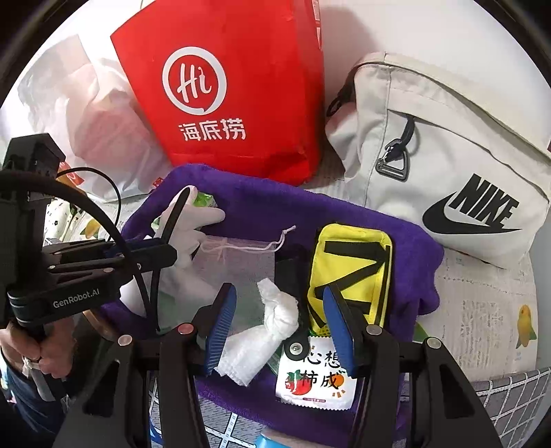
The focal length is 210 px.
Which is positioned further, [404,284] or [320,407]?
[404,284]

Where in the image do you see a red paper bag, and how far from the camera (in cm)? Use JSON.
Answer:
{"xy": [234, 85], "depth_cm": 16.2}

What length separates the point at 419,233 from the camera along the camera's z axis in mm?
175

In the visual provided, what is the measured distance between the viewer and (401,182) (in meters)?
0.171

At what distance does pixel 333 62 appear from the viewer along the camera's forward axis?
20.8 centimetres

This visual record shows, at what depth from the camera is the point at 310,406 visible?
12.5cm

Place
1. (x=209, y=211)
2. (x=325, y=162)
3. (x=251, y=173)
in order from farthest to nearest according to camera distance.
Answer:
(x=325, y=162)
(x=251, y=173)
(x=209, y=211)

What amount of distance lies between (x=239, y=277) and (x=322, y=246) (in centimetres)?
8.0

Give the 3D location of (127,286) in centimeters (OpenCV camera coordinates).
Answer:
(-15.8, 5.4, 17.4)

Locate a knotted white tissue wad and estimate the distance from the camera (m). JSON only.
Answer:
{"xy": [275, 316], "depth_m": 0.152}

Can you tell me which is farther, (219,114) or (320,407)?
(219,114)

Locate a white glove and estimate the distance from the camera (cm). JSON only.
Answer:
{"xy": [196, 220], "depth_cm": 21.0}

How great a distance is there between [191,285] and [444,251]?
26.8cm

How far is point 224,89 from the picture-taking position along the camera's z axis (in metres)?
0.167

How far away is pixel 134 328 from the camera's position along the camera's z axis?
154 millimetres

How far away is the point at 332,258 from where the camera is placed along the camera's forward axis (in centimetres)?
18.7

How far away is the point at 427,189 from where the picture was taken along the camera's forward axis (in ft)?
0.518

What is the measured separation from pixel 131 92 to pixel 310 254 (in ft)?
1.404

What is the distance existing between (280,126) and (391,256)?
16.4 centimetres

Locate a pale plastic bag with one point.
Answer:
(86, 113)

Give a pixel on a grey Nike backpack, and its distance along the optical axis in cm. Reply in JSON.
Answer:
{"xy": [447, 155], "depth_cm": 13.5}

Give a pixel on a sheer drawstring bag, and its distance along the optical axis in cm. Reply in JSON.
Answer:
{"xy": [241, 255], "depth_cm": 19.6}

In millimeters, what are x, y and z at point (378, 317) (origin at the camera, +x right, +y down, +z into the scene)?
(81, 68, 151)
